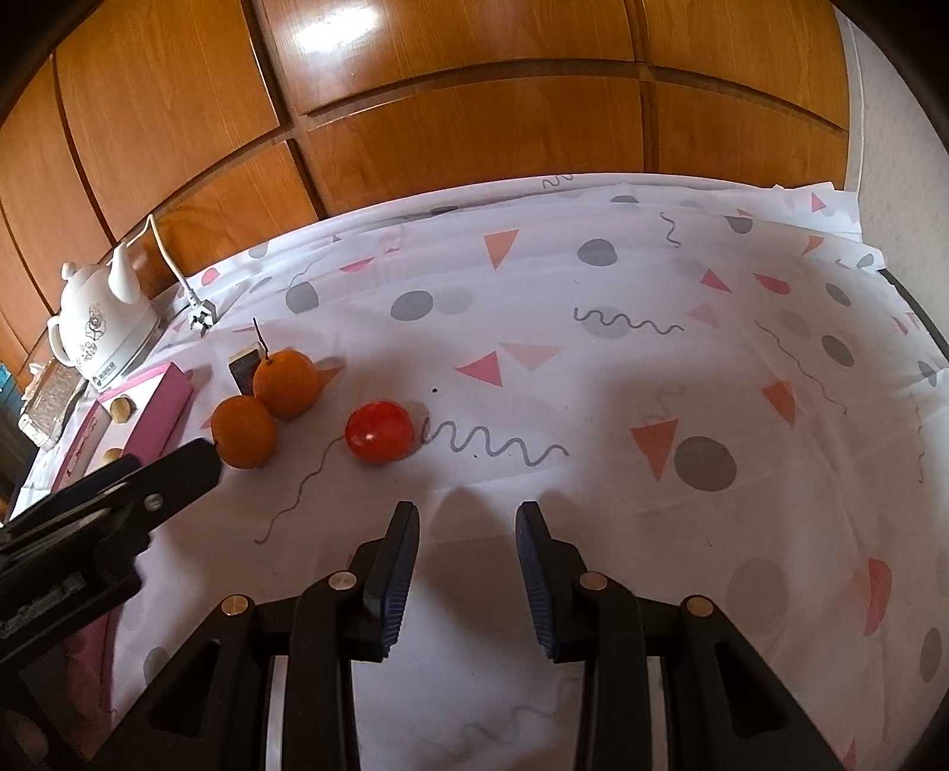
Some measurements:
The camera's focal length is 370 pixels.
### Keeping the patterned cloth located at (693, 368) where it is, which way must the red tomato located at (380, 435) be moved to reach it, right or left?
right

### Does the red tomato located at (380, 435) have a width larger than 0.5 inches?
yes

